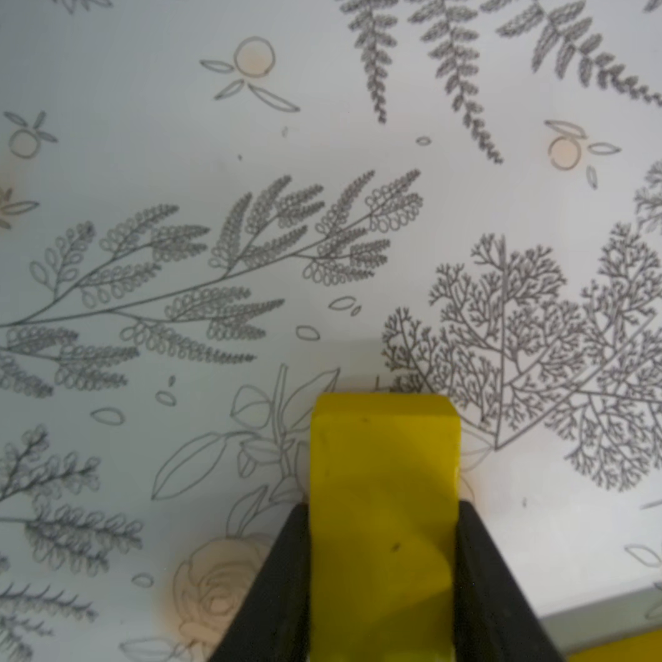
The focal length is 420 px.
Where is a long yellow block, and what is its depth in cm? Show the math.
Location: (384, 439)
Edges: (310, 527), (455, 529)
Apparent size = √((455 − 310)² + (529 − 527)²) = 145 px
Physical size ≈ 2.7 cm
Distance = focal length × physical size / apparent size = 420 × 2.7 / 145 = 7.8 cm
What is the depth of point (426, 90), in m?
0.095
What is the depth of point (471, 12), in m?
0.095
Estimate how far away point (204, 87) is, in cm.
9.2
